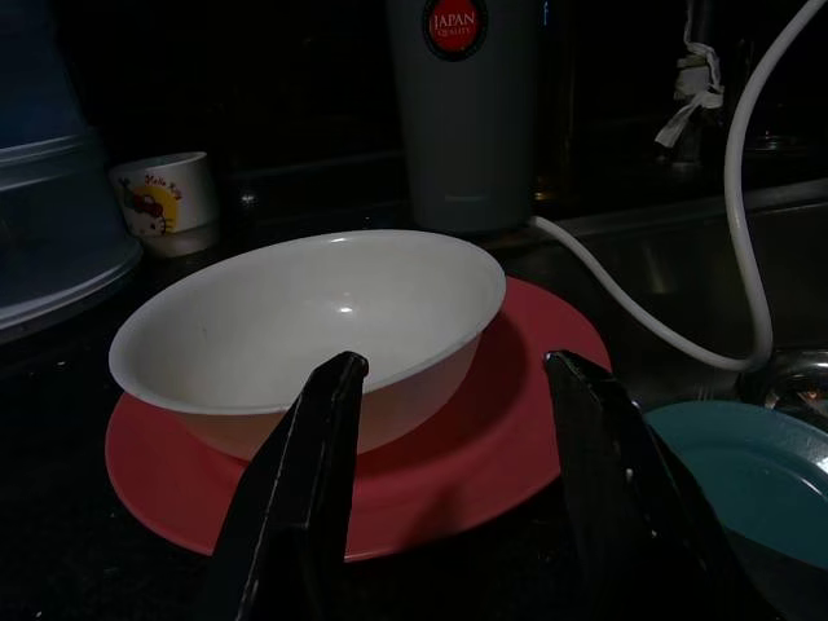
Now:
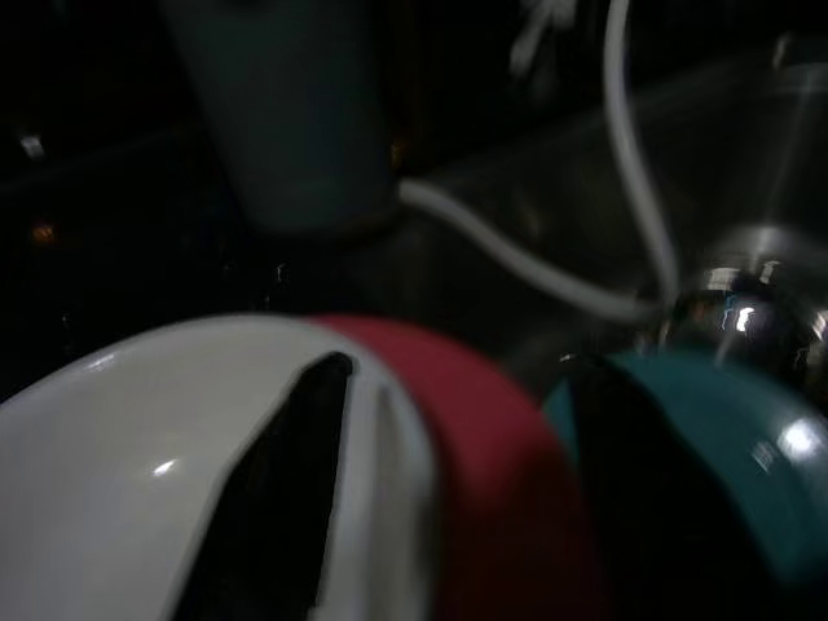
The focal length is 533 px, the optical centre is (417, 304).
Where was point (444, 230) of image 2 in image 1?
[566, 263]
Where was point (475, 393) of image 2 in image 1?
[547, 318]
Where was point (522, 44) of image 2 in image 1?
[668, 130]
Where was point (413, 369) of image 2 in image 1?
[508, 301]
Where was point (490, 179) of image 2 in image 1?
[616, 230]
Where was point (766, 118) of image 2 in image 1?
out of view
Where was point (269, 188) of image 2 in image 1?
[436, 194]
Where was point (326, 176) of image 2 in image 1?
[480, 193]
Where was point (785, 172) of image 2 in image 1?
out of view
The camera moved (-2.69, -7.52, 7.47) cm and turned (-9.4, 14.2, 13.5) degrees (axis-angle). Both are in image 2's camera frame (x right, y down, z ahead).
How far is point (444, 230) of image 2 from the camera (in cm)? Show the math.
Match in image 1: (566, 263)
Lens distortion: small
With the camera's turn undone = (566, 263) rotated by (9.4, -14.2, -13.5) degrees = (410, 158)
Parallax in y = 158 − 230 = -72 px
Pixels from centre = 158 − 304 = -146 px
Depth = (focal length × move down − pixels from centre × move ahead) ÷ parallax = (533 × (-7.52) − (-146) × 7.47) ÷ (-72) = (-4008.16 − (-1090.62)) ÷ (-72) = -2917.54 ÷ (-72) = 40.5 cm
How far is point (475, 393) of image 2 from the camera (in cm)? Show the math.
Match in image 1: (547, 318)
Lens distortion: small
With the camera's turn undone = (547, 318) rotated by (9.4, -14.2, -13.5) degrees = (404, 216)
Parallax in y = 216 − 393 = -177 px
Pixels from centre = 216 − 304 = -88 px
Depth = (focal length × move down − pixels from centre × move ahead) ÷ parallax = (533 × (-7.52) − (-88) × 7.47) ÷ (-177) = (-4008.16 − (-657.36)) ÷ (-177) = -3350.8 ÷ (-177) = 18.9 cm
